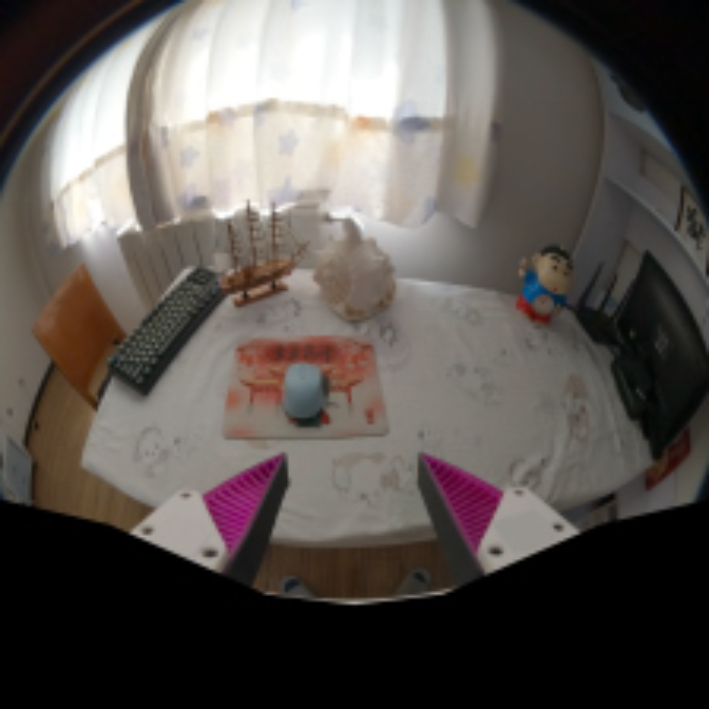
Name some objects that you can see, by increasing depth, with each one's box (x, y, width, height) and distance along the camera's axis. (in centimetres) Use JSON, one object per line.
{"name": "blue computer mouse", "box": [282, 364, 47, 57], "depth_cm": 40.3}
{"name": "black keyboard", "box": [108, 266, 117, 130], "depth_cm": 41.8}
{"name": "red mouse pad", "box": [222, 336, 167, 104], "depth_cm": 42.3}
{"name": "white conch shell", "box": [313, 215, 83, 105], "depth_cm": 53.1}
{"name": "wooden model ship", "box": [218, 203, 89, 104], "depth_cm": 53.1}
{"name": "cartoon boy figurine", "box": [516, 247, 57, 76], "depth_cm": 55.1}
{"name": "white radiator", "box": [117, 209, 203, 101], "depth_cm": 78.5}

